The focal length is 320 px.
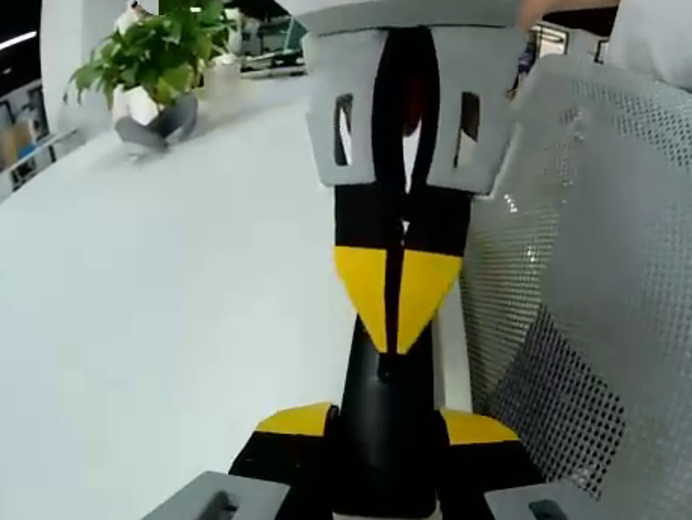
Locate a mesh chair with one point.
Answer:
[676,297]

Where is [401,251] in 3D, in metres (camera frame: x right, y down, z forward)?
(0.022, -0.003, 0.127)

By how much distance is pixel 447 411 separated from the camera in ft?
0.322

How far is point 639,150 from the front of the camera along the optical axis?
0.350 feet

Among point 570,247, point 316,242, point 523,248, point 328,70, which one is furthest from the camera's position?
point 316,242

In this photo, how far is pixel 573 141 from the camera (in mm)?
156

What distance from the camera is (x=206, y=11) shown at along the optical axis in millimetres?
450

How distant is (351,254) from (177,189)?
0.303 meters

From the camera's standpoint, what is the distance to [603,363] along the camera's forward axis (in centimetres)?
10.4

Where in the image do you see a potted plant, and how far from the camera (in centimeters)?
[154,64], 43.9 centimeters

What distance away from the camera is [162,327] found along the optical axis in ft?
0.576

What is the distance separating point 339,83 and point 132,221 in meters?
0.291

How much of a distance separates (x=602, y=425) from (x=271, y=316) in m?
0.181

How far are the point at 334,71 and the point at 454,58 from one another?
0.045m

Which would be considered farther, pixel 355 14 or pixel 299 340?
pixel 299 340

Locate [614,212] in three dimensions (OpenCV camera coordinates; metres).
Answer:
(0.136, -0.024, 0.120)

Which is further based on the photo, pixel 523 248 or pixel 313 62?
pixel 523 248

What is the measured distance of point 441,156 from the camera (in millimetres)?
105

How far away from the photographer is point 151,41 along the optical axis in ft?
1.328
